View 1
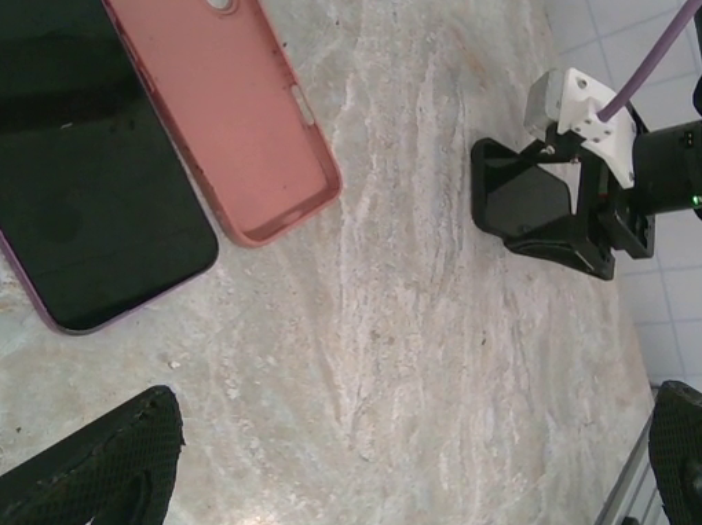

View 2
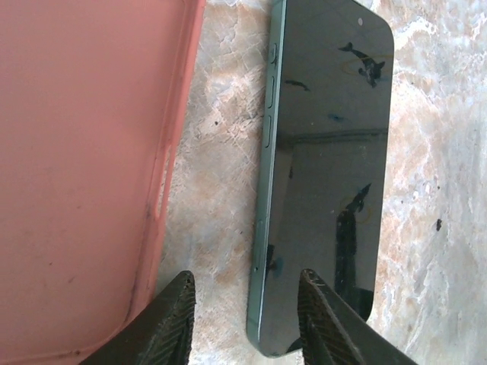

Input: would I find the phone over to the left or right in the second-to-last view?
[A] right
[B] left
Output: B
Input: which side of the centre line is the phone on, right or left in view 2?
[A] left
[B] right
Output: B
